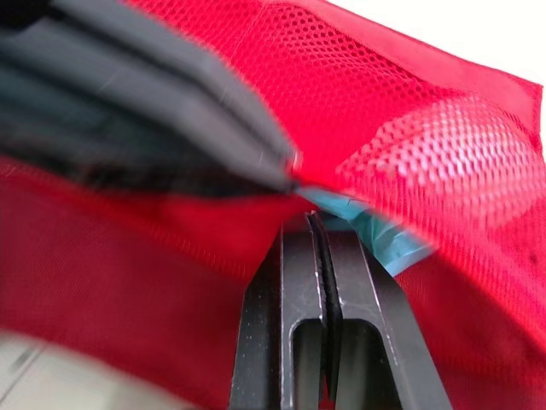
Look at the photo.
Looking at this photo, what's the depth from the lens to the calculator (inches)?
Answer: calculator not visible
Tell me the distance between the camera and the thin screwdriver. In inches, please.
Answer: not visible
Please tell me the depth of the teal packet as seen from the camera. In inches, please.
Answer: approximately 3.1 in
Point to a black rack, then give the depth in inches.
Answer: no black rack in this image
